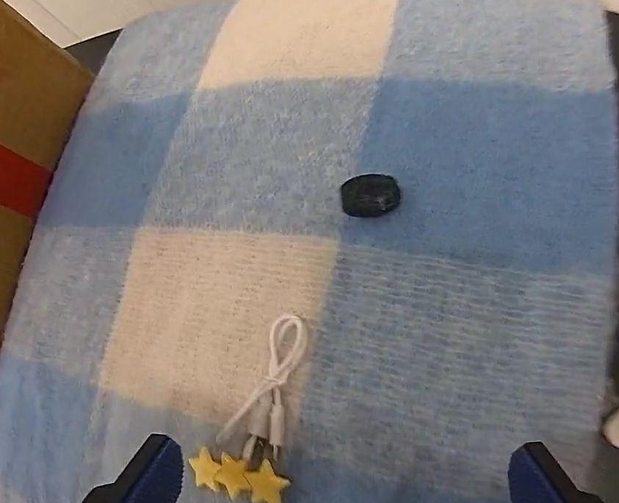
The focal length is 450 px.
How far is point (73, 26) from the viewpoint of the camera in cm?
135.2

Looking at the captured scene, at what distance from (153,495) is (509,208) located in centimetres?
17.9

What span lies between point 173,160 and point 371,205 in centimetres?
14.2

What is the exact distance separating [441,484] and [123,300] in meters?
0.201

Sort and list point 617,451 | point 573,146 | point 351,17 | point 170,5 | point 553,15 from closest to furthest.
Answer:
point 617,451 → point 573,146 → point 553,15 → point 351,17 → point 170,5

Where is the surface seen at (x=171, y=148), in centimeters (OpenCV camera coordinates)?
(-8.9, -6.8, 28.1)

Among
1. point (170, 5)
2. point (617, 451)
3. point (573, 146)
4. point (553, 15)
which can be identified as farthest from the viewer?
point (170, 5)

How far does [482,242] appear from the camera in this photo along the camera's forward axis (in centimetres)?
19.1

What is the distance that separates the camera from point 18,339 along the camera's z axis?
0.287 metres

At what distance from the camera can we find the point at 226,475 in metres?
0.191

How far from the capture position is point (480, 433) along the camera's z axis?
16.5cm

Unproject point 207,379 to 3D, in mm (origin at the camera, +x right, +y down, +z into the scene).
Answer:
(-52, 63, 218)

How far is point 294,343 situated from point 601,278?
5.59 inches

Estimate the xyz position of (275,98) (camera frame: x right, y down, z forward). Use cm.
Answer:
(-2.1, -9.2, 26.2)

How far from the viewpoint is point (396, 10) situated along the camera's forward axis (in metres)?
0.256

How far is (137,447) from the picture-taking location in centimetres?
22.1

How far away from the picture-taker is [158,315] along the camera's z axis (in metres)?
0.242

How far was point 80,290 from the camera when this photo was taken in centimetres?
27.3

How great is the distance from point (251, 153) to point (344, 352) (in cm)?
12.6

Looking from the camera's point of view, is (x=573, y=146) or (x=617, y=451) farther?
(x=573, y=146)

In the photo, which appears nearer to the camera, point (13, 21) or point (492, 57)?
point (492, 57)

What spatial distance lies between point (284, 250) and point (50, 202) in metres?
0.219

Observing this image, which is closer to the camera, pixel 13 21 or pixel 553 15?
pixel 553 15
